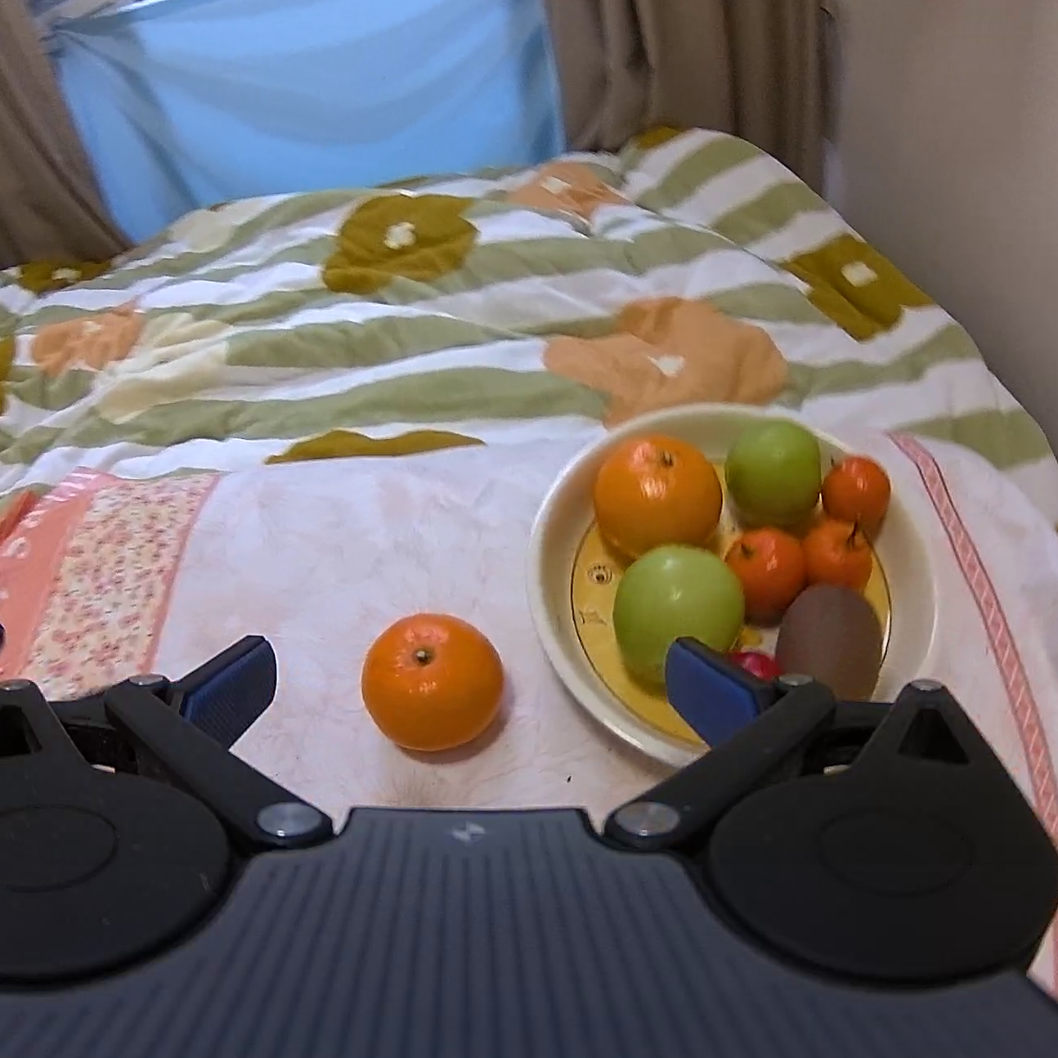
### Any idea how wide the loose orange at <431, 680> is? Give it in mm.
57 millimeters.

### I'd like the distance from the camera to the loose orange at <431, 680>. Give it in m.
0.225 meters.

